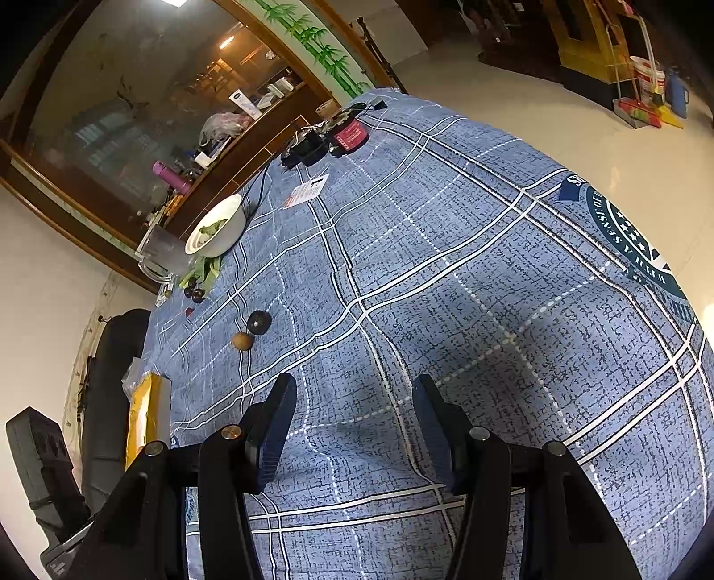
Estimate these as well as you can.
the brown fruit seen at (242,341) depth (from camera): 291 millimetres.
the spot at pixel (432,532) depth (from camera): 115 millimetres.
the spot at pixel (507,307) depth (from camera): 142 millimetres.
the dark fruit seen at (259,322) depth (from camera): 286 millimetres.
